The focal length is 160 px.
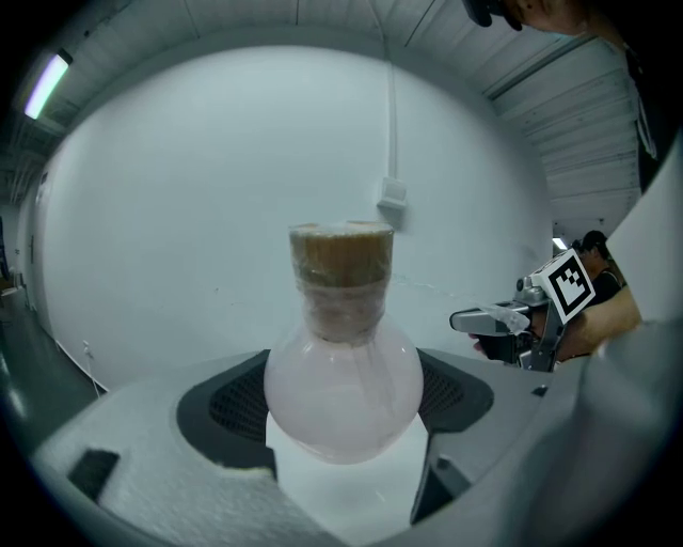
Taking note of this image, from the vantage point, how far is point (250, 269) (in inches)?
17.22

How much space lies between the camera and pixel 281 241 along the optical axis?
0.449 m

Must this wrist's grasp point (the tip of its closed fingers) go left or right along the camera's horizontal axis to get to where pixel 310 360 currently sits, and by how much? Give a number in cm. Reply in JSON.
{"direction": "left", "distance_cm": 2.0}

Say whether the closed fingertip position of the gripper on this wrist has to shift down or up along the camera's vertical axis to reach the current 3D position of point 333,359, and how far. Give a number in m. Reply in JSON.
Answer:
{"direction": "up", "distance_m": 0.021}

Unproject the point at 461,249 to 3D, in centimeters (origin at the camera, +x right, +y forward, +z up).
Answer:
(49.4, 57.5, 9.5)

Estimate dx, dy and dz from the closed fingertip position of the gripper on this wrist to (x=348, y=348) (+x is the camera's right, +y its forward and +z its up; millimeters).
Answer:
(-6, -53, 25)

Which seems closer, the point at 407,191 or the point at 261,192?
the point at 261,192

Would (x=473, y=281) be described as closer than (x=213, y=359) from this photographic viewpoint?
No

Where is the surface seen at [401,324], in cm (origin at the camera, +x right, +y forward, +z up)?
(21.6, 54.8, -18.7)

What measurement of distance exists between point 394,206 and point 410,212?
0.249 ft

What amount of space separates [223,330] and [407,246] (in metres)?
0.670

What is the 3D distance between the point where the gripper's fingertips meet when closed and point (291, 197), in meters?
0.461

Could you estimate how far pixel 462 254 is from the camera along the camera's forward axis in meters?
0.578

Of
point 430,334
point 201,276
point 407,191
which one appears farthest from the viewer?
point 430,334

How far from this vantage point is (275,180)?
1.402 feet

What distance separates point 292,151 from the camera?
16.80 inches

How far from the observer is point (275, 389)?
0.055 meters

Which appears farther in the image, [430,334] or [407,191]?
[430,334]

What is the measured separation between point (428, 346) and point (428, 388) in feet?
2.167

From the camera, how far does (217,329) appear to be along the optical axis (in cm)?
42.8

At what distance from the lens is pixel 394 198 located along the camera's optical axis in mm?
458

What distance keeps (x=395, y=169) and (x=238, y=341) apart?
2.572 feet

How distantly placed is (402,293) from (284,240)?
42.3cm

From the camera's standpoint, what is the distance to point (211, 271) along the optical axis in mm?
413

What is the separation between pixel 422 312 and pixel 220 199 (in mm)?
785

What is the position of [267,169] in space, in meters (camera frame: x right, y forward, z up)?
(-0.229, 0.418, 0.316)

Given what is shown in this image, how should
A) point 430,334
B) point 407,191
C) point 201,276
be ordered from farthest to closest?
1. point 430,334
2. point 407,191
3. point 201,276
